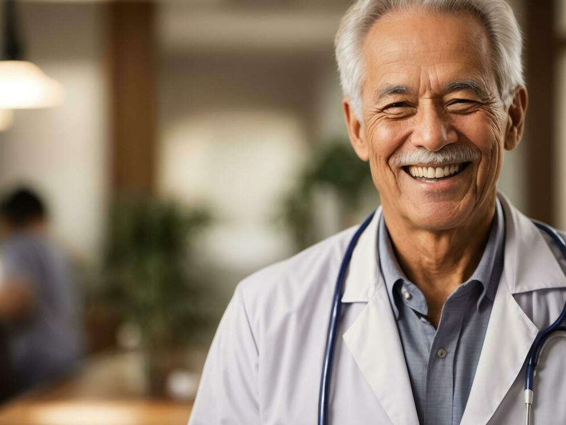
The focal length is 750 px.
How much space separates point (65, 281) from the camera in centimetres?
399

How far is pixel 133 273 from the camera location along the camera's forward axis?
506cm

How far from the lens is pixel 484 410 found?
128 cm

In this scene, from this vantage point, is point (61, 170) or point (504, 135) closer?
point (504, 135)

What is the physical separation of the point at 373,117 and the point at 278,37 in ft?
15.5

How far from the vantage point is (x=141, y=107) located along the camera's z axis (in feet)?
18.8

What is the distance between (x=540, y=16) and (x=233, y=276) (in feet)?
9.60

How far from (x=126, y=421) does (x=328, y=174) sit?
3.09 m

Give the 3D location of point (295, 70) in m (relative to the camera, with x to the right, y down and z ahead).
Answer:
(0.10, -1.13, 6.02)

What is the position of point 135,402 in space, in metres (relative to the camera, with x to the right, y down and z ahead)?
(-0.55, 0.71, 2.81)

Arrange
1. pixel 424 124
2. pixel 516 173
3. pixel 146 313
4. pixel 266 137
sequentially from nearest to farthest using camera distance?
pixel 424 124
pixel 146 313
pixel 516 173
pixel 266 137

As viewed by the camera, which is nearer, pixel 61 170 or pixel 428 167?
pixel 428 167

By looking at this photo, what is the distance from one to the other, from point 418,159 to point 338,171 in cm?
393

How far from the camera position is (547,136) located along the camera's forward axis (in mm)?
4923

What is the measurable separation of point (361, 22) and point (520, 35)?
0.31 metres

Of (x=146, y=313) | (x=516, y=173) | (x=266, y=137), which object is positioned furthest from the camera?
(x=266, y=137)

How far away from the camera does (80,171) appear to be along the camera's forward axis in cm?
575

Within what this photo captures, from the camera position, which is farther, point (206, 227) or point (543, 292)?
point (206, 227)

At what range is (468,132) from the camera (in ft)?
4.40

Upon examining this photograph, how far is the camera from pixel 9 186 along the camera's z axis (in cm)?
566

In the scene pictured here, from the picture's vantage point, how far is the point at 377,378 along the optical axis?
4.42 feet

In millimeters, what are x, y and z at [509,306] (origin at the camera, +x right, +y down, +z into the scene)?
(414, 171, 1365)

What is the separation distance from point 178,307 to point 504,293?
4187 mm
